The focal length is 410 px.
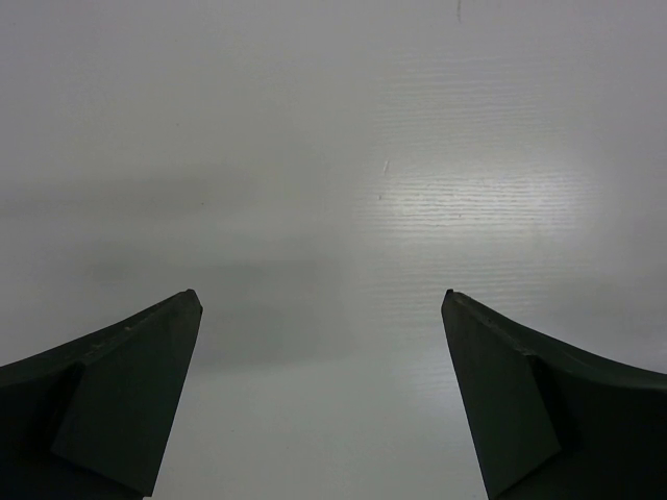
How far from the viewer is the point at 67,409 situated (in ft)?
0.259

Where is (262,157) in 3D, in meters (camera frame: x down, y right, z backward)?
(-0.061, -0.050, -0.270)

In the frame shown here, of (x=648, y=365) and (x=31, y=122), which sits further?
(x=648, y=365)

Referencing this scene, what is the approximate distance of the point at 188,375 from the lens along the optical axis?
0.921 feet

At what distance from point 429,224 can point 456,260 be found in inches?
1.26

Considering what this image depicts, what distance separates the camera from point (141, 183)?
10.53 inches

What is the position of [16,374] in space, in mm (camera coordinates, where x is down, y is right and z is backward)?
(23, -61, -76)

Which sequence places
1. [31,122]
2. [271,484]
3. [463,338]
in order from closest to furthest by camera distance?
[463,338] < [31,122] < [271,484]

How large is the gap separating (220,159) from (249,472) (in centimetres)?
22.0

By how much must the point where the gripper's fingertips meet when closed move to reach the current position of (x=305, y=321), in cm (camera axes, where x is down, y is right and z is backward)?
(3.0, -1.5, -13.3)

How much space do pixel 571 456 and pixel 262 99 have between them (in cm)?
25.6

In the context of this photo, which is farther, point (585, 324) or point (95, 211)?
point (585, 324)

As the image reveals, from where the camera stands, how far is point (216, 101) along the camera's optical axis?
0.266m

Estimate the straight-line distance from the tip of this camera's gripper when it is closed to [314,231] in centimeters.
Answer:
13.1

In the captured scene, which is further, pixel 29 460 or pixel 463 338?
pixel 463 338

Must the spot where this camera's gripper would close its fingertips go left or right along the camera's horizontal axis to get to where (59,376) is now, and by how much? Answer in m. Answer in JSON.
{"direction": "left", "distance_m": 0.046}

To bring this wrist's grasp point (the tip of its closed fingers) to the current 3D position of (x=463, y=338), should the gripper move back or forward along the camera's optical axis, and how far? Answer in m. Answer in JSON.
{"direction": "back", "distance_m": 0.022}

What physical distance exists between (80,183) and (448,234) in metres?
0.248

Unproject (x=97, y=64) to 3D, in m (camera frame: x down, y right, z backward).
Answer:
(-0.120, -0.154, -0.260)

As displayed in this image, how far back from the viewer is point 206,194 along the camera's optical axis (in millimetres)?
271

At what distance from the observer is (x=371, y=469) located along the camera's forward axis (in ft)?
0.967

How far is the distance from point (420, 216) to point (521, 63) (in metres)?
0.124

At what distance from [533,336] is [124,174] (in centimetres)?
26.2

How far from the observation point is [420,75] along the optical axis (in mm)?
271

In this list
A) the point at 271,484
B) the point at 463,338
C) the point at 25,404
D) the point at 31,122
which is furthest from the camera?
the point at 271,484

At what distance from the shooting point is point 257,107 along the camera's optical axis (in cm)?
26.8

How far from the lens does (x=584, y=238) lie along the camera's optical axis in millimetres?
287
